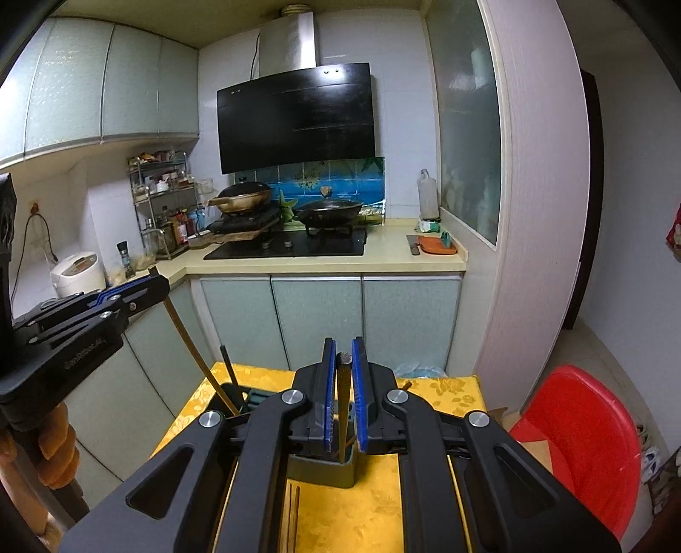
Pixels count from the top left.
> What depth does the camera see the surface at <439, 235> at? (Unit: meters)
1.190 m
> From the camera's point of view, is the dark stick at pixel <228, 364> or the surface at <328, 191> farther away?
The surface at <328, 191>
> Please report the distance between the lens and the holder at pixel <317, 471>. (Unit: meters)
0.304 m
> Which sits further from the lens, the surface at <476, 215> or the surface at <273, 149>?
The surface at <273, 149>
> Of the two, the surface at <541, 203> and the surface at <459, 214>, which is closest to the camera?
The surface at <541, 203>
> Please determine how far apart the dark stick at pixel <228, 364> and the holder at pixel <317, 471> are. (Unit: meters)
0.199 m
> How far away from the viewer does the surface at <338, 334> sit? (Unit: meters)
1.093 m
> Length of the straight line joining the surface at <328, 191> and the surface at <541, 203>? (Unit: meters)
0.863 m
